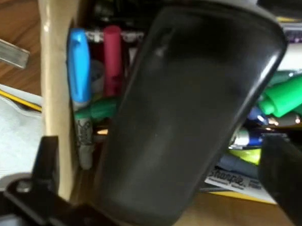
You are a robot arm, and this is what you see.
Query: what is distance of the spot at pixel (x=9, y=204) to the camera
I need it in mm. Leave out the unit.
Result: 107
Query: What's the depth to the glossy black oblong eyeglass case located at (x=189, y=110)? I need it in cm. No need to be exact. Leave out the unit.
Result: 18
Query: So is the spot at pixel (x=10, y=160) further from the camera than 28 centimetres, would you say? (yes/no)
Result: Yes.
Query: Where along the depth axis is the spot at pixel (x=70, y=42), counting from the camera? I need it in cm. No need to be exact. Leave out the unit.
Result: 19
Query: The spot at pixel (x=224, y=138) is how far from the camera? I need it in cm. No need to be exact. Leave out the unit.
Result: 19
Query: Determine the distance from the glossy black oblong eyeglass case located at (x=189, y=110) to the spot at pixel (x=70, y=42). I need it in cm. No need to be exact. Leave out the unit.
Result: 7
